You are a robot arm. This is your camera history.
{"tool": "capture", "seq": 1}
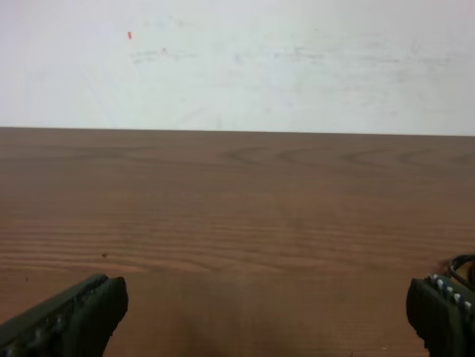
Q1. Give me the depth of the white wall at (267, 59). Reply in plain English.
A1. Along the camera's viewing axis, the white wall at (267, 59) is 54.3 cm out.

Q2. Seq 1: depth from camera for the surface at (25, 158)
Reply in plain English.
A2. The distance from the camera to the surface at (25, 158) is 53.8 cm.

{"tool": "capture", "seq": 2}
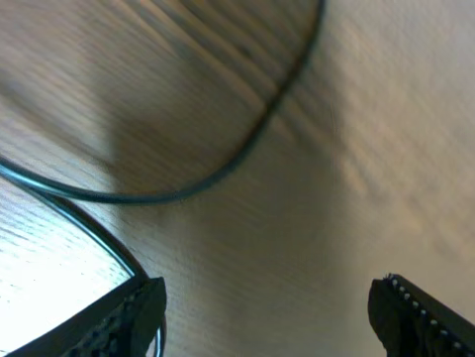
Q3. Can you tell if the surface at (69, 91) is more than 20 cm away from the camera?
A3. No.

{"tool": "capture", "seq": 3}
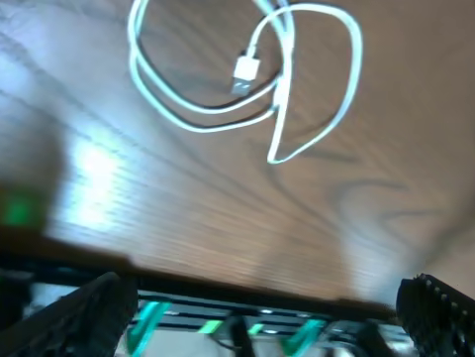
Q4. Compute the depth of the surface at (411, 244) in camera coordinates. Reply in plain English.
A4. The camera is separated from the surface at (411, 244) by 43.2 cm.

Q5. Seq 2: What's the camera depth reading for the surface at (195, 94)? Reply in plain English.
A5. Along the camera's viewing axis, the surface at (195, 94) is 16.4 cm out.

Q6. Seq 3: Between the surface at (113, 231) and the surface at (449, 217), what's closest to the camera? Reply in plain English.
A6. From the camera's viewpoint, the closer of the surface at (113, 231) and the surface at (449, 217) is the surface at (113, 231).

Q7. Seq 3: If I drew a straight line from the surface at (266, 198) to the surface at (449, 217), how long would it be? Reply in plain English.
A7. The distance of the surface at (266, 198) from the surface at (449, 217) is about 29.3 cm.

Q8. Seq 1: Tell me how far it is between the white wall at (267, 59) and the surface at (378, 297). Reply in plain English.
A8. The white wall at (267, 59) and the surface at (378, 297) are 41.1 cm apart.

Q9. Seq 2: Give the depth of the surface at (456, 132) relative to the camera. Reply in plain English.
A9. The surface at (456, 132) sits 22.4 cm from the camera.

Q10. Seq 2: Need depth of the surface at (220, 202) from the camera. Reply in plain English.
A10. The z-distance from the camera to the surface at (220, 202) is 17.1 cm.

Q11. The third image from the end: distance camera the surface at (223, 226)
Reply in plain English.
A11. The distance between the lens and the surface at (223, 226) is 37.7 cm.

